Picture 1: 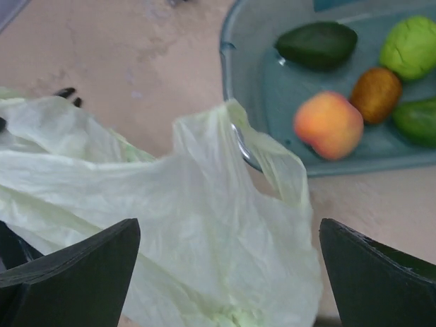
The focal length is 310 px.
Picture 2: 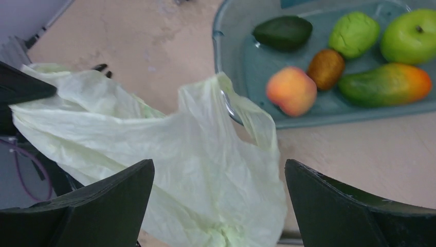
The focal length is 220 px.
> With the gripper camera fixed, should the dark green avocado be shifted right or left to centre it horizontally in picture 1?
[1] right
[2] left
2
